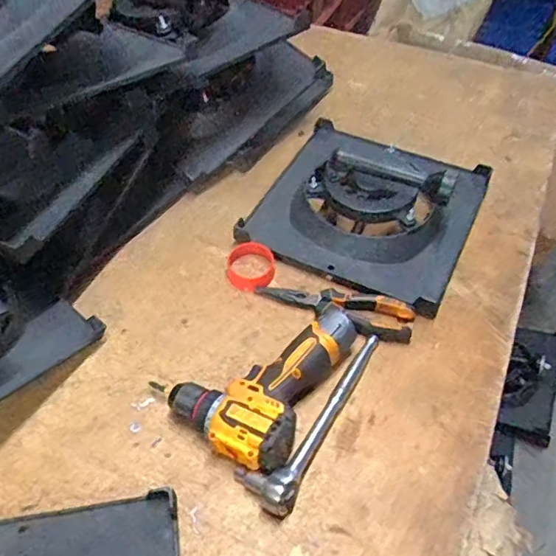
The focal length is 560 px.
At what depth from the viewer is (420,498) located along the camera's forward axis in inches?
22.93

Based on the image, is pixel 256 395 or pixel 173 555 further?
pixel 256 395

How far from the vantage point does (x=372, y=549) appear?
1.798ft

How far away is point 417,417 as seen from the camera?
2.112ft

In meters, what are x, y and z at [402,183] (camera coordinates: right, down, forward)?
(0.172, -0.129, 0.766)

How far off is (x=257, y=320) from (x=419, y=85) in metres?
0.58

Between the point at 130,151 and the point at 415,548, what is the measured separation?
0.57 meters

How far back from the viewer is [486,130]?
3.061 ft

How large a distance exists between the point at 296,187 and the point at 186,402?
14.05 inches

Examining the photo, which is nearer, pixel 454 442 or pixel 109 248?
pixel 454 442

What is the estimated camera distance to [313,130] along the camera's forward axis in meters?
0.95

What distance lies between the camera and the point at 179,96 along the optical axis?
824 mm

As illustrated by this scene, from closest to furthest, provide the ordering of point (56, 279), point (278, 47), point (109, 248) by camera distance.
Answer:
point (56, 279) → point (109, 248) → point (278, 47)

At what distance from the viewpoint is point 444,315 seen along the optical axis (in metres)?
0.73

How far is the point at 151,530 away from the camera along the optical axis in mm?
543

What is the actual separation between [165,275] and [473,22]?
1.52 meters

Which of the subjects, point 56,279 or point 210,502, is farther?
point 56,279

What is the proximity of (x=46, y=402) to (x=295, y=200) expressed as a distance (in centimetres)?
42.2

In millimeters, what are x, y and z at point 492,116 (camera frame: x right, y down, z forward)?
(362, -273, 942)

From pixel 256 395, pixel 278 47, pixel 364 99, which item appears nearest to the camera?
pixel 256 395

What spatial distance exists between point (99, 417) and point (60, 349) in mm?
94

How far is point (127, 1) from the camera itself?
0.80 metres

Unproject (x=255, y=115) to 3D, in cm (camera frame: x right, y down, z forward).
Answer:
(-3.6, -26.1, 89.5)
